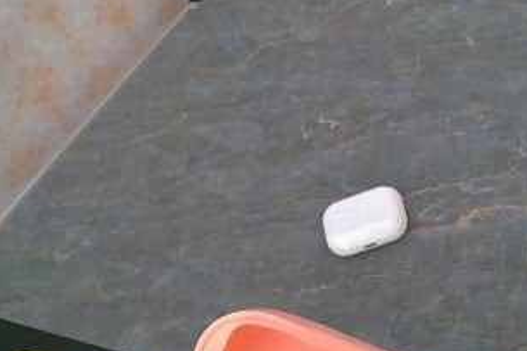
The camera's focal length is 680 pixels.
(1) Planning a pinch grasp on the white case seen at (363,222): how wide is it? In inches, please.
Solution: roughly 1.6 in
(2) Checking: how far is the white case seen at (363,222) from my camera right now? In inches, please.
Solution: Depth: 18.6 in.
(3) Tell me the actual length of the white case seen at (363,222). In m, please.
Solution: Maybe 0.057 m.
